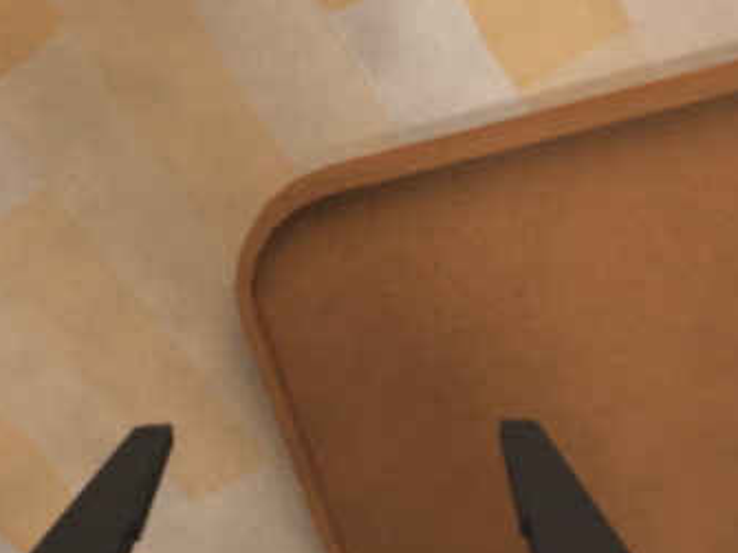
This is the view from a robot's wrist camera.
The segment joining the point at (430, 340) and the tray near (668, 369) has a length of 8.6cm.
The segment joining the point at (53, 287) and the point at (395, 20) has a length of 15.5cm.
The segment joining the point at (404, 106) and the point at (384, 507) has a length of 16.0cm.
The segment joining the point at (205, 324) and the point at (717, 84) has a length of 19.1cm.
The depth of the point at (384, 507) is 34.0cm.
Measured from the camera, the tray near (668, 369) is 31.0cm away.
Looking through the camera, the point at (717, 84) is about 25.5cm away.
